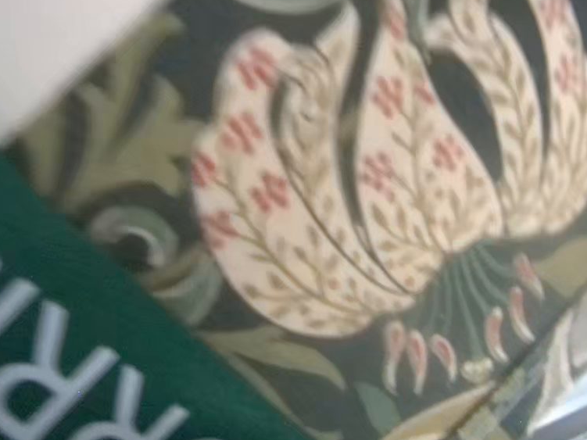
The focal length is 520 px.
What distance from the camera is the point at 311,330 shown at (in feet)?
0.308

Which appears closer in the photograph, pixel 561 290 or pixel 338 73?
pixel 338 73

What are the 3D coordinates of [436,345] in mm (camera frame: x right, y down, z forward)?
(28, 23, 101)

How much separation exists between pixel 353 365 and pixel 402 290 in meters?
0.016

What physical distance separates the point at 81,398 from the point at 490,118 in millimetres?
83

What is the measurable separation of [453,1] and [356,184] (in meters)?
0.034

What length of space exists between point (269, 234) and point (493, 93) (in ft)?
0.155

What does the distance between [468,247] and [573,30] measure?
4.3cm

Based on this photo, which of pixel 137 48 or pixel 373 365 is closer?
pixel 137 48

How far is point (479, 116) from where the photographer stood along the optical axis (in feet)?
0.308

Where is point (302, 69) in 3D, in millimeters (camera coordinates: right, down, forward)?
(2, -23, 84)

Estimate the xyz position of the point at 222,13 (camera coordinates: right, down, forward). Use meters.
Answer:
(-0.010, -0.029, 0.080)

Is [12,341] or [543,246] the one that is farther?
[543,246]

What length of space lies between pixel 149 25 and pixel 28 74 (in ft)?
0.059

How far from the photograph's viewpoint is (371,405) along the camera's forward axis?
0.100 m

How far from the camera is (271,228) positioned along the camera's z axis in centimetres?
8.8

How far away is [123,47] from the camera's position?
78 millimetres

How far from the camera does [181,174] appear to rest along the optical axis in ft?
0.273

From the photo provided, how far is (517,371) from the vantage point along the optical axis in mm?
108

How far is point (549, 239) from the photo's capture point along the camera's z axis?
10.4 cm

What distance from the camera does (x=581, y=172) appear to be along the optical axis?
0.336ft
